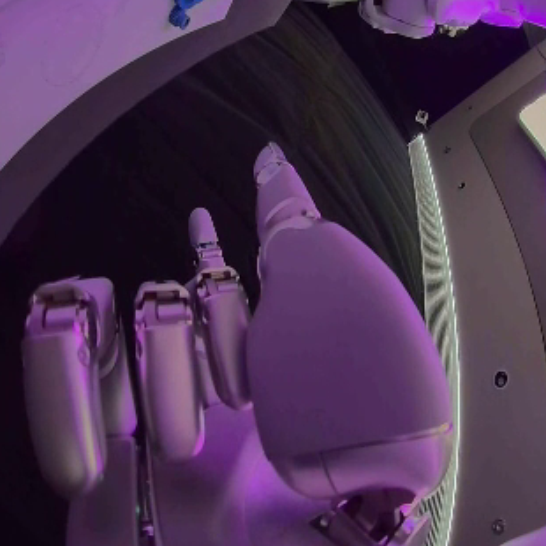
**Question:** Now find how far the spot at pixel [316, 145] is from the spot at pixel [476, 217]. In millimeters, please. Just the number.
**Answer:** 1290

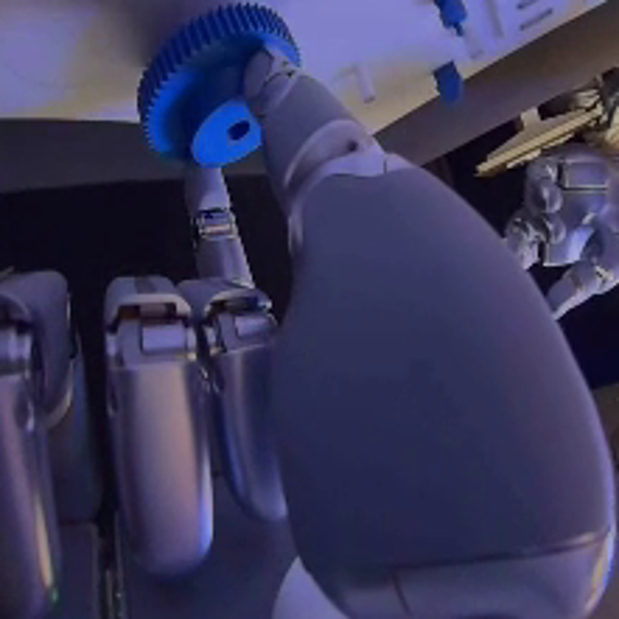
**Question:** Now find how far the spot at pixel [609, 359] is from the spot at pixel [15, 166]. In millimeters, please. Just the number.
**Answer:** 3070

